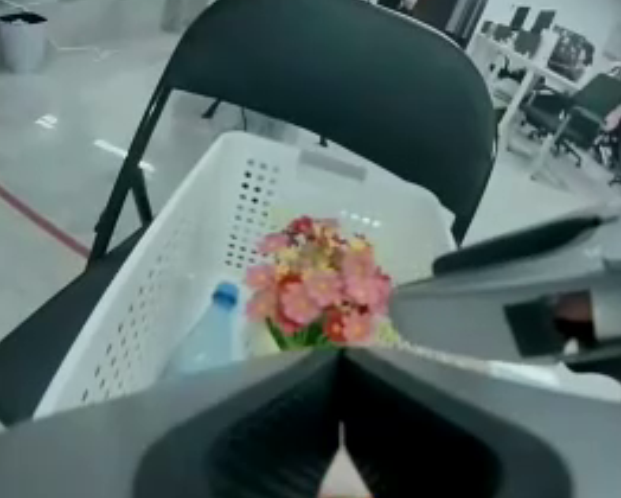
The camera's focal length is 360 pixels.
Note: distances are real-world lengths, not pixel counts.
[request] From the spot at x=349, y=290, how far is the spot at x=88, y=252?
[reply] 91.6 centimeters
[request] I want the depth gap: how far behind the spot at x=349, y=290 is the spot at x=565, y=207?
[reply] 187.8 centimeters
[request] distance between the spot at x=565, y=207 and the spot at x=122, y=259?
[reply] 267.9 centimeters
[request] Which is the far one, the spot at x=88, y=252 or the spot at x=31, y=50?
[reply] The spot at x=31, y=50
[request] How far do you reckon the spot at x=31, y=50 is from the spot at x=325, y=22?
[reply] 182.4 centimeters
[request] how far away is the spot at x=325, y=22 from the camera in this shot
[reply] 38.4 centimeters
